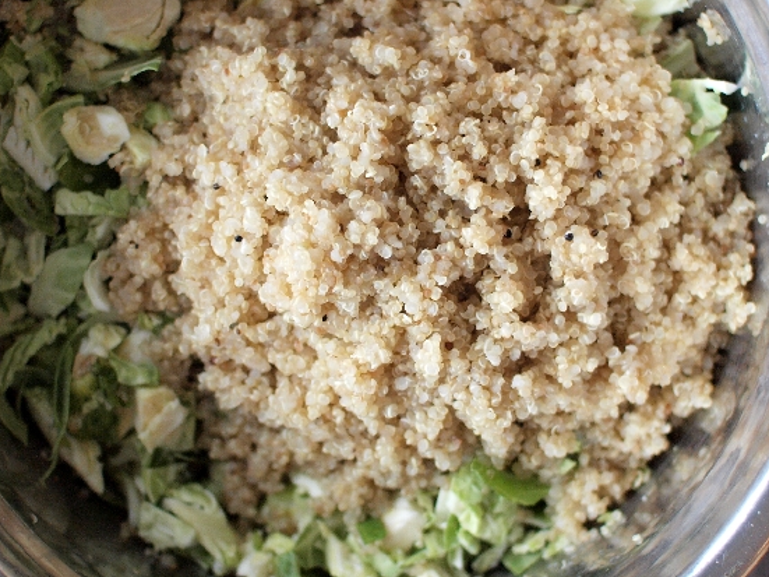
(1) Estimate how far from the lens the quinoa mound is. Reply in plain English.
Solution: Roughly 27.2 cm.
